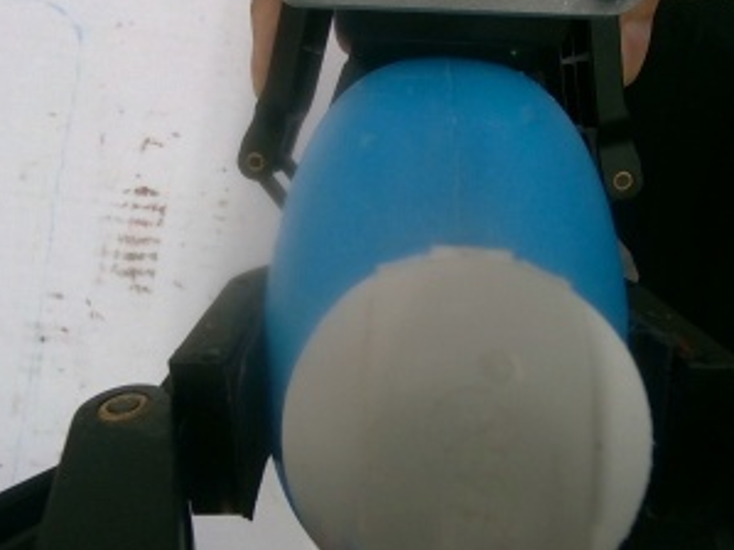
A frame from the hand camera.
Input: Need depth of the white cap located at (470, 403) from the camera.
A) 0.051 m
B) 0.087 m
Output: A) 0.051 m
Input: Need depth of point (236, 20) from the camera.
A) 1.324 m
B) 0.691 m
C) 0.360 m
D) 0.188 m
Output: C) 0.360 m
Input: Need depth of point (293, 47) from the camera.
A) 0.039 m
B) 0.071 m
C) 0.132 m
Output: C) 0.132 m
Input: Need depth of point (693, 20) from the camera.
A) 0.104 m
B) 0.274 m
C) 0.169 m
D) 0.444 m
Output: D) 0.444 m
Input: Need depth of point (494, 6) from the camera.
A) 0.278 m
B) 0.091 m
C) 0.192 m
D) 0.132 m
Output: B) 0.091 m
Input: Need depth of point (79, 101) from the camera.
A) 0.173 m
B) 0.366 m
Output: B) 0.366 m
